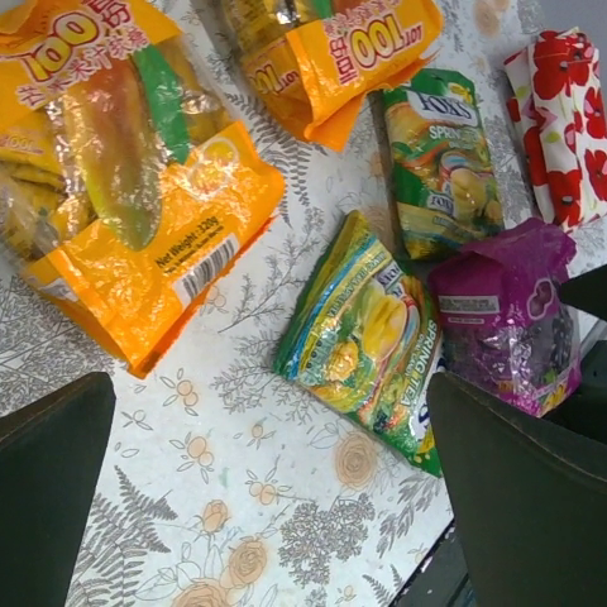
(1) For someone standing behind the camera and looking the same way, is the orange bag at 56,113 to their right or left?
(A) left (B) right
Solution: A
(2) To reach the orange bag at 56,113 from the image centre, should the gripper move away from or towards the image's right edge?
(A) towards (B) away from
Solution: B
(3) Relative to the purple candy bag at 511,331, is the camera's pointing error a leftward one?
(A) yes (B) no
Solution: A
